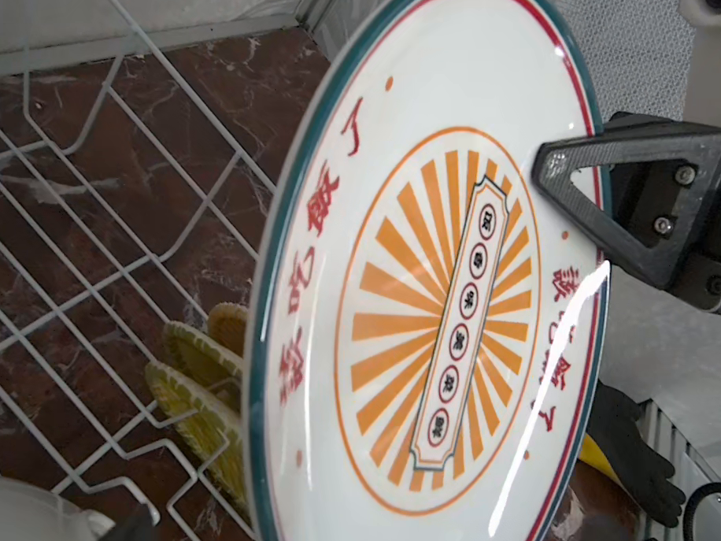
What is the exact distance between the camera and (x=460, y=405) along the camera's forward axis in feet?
0.632

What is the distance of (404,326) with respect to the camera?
16.3cm

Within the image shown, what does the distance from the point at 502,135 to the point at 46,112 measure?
402mm

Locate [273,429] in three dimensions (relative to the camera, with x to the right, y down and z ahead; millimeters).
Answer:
(-19, 33, 120)

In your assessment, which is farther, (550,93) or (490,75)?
(550,93)

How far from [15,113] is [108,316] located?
0.176 meters

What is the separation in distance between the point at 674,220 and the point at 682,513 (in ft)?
1.815

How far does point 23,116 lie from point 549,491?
1.452ft

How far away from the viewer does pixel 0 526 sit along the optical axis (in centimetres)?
18.0

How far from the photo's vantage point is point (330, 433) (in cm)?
14.3

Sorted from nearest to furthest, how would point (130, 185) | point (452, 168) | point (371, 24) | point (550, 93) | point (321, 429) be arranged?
point (371, 24) → point (321, 429) → point (452, 168) → point (550, 93) → point (130, 185)

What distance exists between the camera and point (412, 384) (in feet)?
0.561

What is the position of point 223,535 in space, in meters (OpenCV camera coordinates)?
(-0.088, 0.160, 0.355)

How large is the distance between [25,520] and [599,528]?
19.2 centimetres

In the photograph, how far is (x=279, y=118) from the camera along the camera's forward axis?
602mm

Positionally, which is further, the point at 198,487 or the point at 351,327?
the point at 198,487

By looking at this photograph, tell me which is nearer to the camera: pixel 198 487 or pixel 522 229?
pixel 522 229

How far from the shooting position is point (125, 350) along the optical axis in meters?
0.375

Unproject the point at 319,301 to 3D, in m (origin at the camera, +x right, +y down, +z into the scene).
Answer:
(-0.010, 0.007, 0.129)

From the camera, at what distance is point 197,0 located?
23.76 inches

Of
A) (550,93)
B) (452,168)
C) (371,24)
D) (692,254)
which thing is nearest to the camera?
(371,24)

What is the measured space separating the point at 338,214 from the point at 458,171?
0.058 metres

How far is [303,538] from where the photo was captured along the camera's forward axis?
0.447 ft
